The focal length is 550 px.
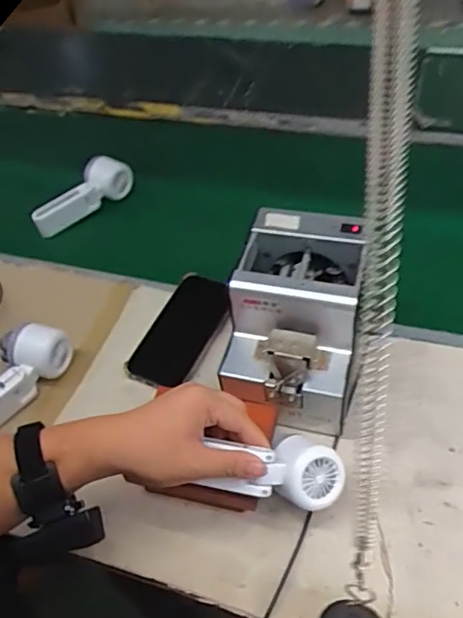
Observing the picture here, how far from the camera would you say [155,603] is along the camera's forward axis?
1.175m

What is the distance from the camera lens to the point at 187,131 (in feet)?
3.898

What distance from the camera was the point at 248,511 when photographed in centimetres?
53.1

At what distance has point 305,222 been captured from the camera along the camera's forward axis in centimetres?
57.7

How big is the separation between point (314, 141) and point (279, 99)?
17.9cm

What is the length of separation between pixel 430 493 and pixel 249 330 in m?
0.233

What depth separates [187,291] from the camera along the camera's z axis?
2.365 feet

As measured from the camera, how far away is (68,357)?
68.2 cm

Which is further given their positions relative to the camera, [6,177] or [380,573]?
[6,177]

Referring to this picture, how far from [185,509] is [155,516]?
2.9 centimetres

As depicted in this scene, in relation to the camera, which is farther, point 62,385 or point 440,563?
point 62,385

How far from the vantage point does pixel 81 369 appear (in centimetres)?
69.0

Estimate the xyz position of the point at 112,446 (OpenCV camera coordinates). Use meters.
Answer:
(-0.099, 0.114, 0.458)

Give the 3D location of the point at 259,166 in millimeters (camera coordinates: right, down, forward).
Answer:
(59, -306, 1187)

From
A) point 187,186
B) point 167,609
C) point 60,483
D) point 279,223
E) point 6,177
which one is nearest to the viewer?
point 60,483

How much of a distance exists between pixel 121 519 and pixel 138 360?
24.6 centimetres

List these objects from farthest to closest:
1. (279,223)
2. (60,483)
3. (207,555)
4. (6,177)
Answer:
(6,177), (279,223), (207,555), (60,483)

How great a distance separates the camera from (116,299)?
78.6 cm

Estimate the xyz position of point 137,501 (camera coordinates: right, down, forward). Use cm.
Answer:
(-9.5, 19.5, 55.6)

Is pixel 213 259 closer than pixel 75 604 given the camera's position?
Yes

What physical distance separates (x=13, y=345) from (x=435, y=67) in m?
0.996

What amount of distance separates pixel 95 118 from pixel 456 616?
1.188 meters

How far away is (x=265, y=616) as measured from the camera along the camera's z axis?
0.460 metres
